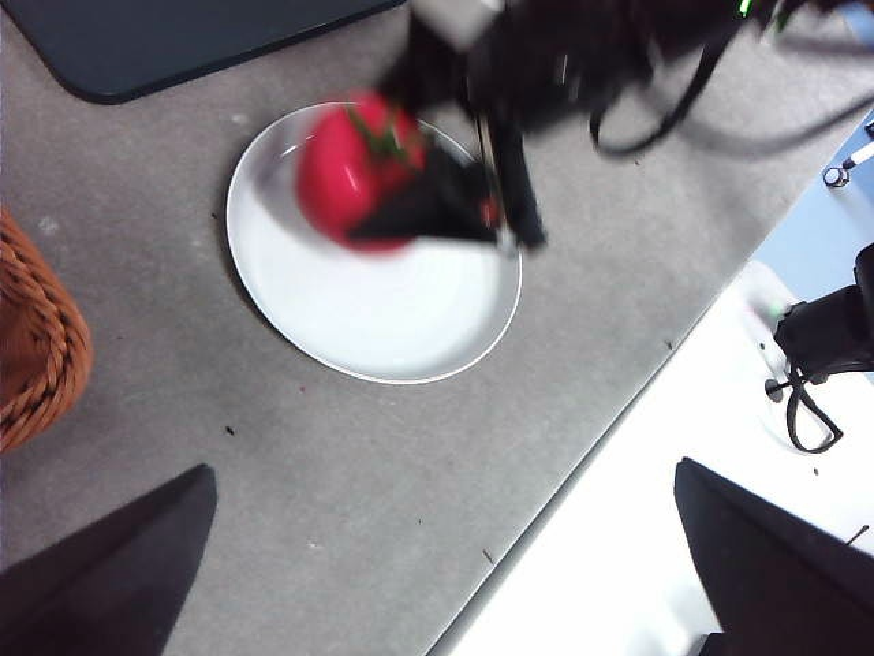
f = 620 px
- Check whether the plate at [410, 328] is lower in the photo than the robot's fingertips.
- no
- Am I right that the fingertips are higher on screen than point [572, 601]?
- yes
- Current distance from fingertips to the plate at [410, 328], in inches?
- 10.2 inches
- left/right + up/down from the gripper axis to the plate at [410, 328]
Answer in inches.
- left by 0.9 inches and down by 2.4 inches
